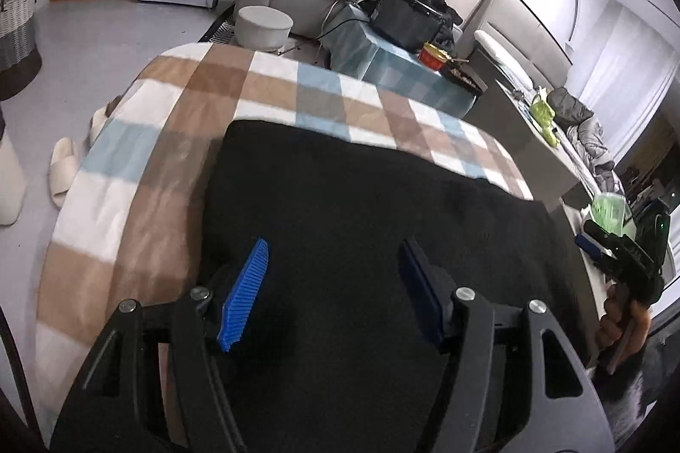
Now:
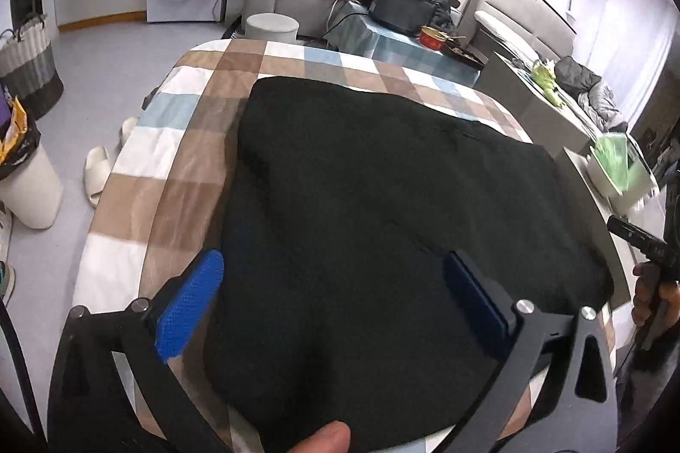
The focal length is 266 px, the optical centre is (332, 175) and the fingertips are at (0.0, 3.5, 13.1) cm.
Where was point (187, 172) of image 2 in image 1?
[140, 254]
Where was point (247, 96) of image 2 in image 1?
[220, 137]
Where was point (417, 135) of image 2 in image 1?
[422, 201]
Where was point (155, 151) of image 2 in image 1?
[101, 215]
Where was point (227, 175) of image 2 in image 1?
[191, 267]
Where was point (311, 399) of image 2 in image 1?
out of view
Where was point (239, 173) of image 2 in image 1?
[204, 267]
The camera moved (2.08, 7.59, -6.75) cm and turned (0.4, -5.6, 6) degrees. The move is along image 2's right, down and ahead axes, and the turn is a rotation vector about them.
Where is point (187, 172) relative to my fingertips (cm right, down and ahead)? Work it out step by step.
In image 1: (140, 254)
Lens distortion: too large to triangulate
Depth ≈ 21.9 cm
Right of the camera ≈ -13.4 cm
Down from the camera ≈ -0.3 cm
Offset = (right, down, depth) - fingertips = (-13.4, -0.3, 21.9) - (0.0, 3.5, 13.1) = (-13.4, -3.8, 8.8) cm
Would closing now pinch that exact spot? no
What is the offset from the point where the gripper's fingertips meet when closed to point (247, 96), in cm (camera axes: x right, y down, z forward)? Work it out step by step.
In image 1: (220, 137)
Lens distortion: too large to triangulate
Depth ≈ 32.0 cm
Right of the camera ≈ -11.0 cm
Down from the camera ≈ -10.3 cm
Offset = (right, down, depth) - fingertips = (-11.0, -10.3, 32.0) - (0.0, 3.5, 13.1) = (-11.0, -13.8, 18.9) cm
Would closing now pinch that exact spot? no
